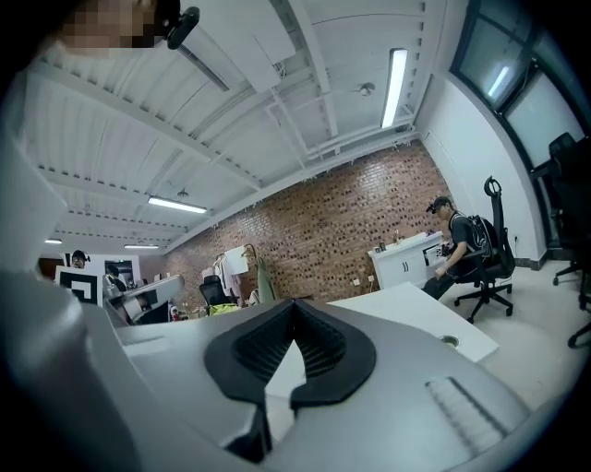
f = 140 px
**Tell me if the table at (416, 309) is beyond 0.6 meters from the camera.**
no

